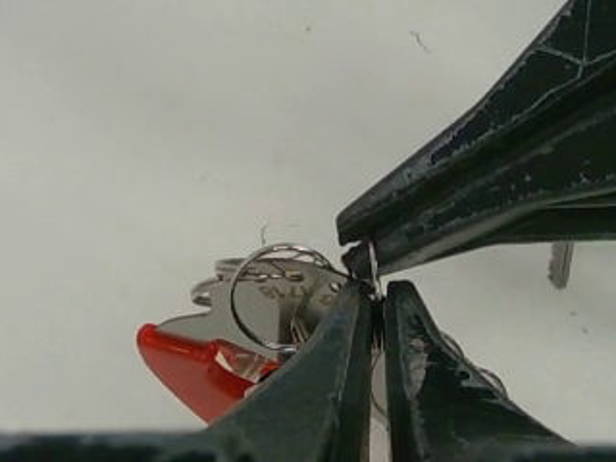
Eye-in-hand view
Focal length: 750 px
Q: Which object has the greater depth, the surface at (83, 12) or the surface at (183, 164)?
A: I'd go with the surface at (83, 12).
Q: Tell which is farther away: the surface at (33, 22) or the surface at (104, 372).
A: The more distant is the surface at (33, 22).
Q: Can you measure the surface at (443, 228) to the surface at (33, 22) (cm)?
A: Somewhere around 33.9cm.
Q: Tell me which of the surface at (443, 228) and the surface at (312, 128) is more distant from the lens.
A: I think the surface at (312, 128).
